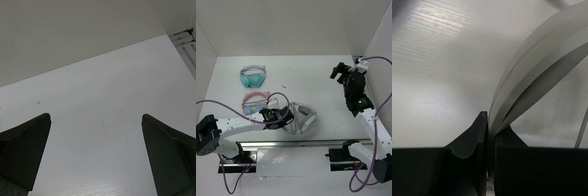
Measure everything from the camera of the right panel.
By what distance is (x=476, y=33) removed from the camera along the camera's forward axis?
188mm

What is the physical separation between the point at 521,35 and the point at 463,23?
6.2cm

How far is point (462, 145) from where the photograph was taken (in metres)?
0.082

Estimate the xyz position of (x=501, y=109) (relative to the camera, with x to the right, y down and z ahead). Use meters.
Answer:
(0.006, 0.006, 0.095)

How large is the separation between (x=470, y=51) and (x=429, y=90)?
0.060 m

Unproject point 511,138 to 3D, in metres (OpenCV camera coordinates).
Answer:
(0.011, 0.020, 0.090)

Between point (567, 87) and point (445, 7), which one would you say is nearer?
point (445, 7)

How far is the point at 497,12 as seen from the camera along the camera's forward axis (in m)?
0.185

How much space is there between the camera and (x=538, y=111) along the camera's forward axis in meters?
0.225

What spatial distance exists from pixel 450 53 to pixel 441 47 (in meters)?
0.010

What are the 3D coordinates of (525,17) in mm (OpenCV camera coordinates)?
(38, -85, 190)

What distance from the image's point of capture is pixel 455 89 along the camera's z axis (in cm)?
20.3

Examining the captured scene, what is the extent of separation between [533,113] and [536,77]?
5.80 inches

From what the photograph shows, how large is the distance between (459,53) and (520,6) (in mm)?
80

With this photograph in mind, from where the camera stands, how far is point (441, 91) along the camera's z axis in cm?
20.2

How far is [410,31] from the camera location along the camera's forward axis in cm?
18.0

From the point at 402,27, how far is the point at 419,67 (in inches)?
1.59

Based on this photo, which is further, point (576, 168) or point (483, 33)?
point (483, 33)

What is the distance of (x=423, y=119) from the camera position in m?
0.209

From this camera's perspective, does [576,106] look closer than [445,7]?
No

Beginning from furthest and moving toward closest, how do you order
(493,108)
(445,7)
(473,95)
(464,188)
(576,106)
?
(576,106), (473,95), (445,7), (493,108), (464,188)

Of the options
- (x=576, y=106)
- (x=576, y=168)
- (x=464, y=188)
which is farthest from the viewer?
(x=576, y=106)

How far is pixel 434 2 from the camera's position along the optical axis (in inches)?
6.90
